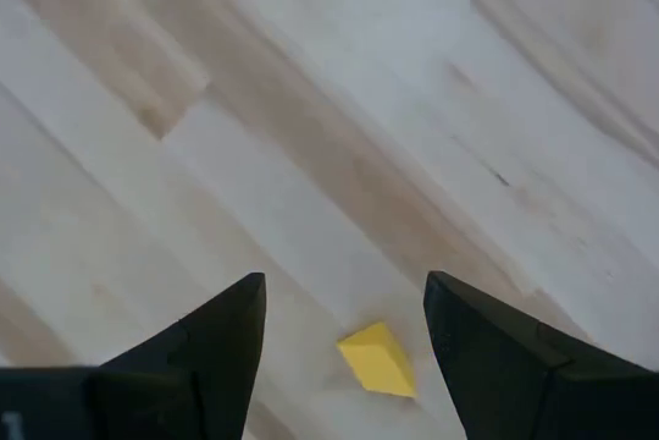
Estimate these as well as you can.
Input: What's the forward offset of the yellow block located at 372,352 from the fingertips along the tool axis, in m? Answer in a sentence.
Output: Ignoring sideways offset, the yellow block located at 372,352 is ahead of the fingertips along the gripper's pointing direction by 0.069 metres.
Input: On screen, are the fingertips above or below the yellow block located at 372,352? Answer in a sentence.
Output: The fingertips appear above the yellow block located at 372,352 in the picture.
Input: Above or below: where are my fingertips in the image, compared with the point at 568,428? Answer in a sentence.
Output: The fingertips appear above the point at 568,428 in the image.
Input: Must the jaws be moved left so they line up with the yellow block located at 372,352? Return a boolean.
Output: false
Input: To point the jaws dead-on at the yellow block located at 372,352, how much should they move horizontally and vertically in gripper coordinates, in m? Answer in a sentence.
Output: The alignment correction needed for the yellow block located at 372,352 in the gripper frame is 0.022 metres right and 0.076 metres down.
